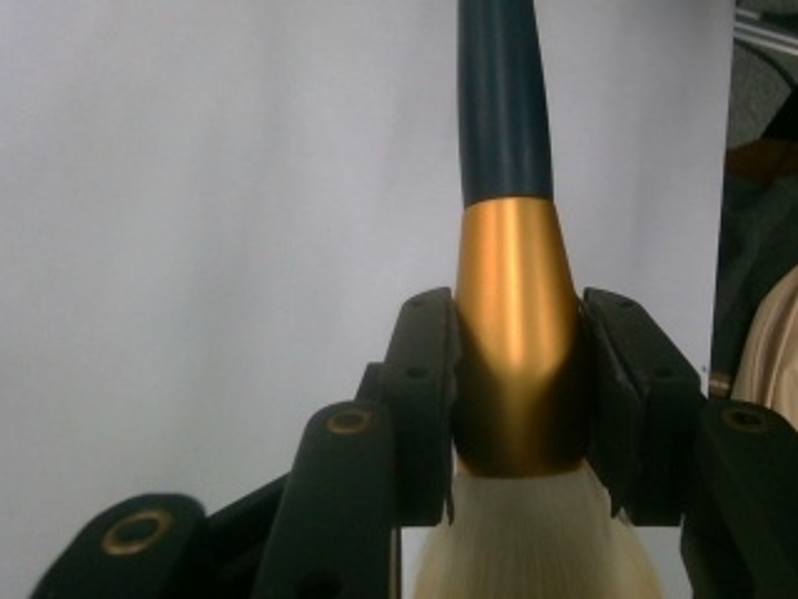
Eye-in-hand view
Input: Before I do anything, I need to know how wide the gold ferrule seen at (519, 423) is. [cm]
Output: about 1.8 centimeters
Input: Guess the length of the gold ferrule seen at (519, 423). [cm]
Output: about 4.1 centimeters
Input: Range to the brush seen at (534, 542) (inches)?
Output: about 2.9 inches
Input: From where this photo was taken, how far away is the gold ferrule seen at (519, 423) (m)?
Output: about 0.080 meters
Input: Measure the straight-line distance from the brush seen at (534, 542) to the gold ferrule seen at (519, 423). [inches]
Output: about 0.6 inches
